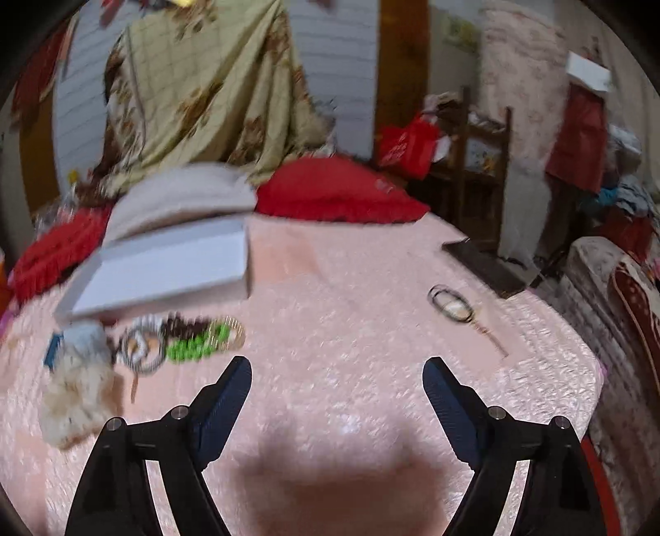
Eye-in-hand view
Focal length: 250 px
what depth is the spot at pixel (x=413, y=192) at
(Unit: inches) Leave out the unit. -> 43.8
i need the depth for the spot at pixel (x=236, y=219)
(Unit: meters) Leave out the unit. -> 0.440
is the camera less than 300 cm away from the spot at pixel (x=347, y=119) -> Yes.
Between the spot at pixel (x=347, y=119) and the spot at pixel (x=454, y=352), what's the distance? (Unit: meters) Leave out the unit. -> 1.298
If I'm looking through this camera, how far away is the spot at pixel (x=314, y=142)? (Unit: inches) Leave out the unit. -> 39.7
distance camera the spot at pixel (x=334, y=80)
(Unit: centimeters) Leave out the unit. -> 94.5
